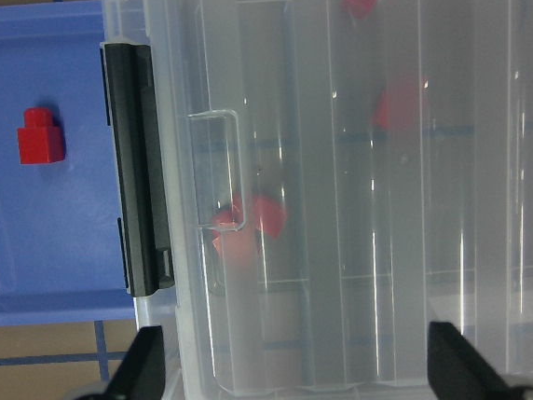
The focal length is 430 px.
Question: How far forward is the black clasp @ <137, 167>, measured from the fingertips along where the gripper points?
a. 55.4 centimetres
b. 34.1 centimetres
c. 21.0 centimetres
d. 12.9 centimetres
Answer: d.

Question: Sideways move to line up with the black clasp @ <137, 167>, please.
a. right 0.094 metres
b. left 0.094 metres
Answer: b.

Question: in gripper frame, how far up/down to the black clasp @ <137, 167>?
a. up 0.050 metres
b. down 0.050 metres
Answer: a.

